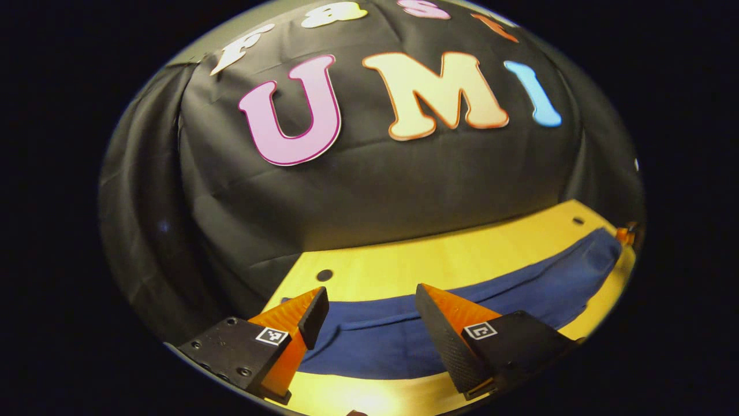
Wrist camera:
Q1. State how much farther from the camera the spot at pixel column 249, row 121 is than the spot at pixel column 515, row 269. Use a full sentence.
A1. Along the optical axis, the spot at pixel column 249, row 121 lies beyond the spot at pixel column 515, row 269 by 9.6 centimeters.

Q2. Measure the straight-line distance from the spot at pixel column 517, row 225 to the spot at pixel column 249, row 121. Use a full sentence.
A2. The spot at pixel column 517, row 225 and the spot at pixel column 249, row 121 sit about 89.5 centimeters from each other.

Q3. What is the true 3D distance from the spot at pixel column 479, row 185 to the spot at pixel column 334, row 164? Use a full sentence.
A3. The spot at pixel column 479, row 185 and the spot at pixel column 334, row 164 sit about 39.9 centimeters from each other.

